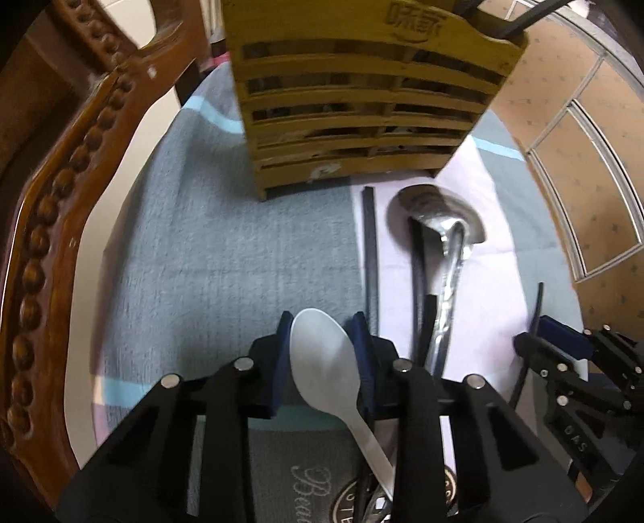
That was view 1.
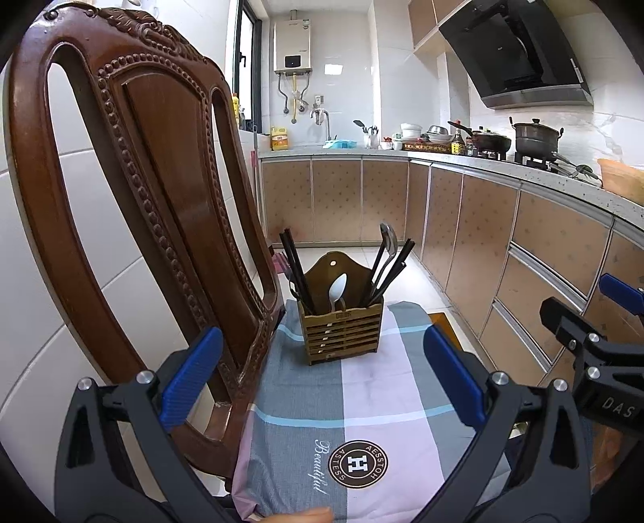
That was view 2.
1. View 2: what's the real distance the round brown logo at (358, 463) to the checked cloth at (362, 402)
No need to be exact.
approx. 12 centimetres
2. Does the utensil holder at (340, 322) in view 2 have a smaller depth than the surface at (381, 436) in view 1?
no
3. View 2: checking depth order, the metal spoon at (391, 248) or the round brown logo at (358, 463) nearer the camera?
the round brown logo
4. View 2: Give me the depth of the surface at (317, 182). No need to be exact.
approx. 187 centimetres
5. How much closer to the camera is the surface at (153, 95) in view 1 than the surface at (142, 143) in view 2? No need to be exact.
7 centimetres
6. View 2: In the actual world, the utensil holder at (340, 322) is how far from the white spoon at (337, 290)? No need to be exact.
approx. 6 centimetres
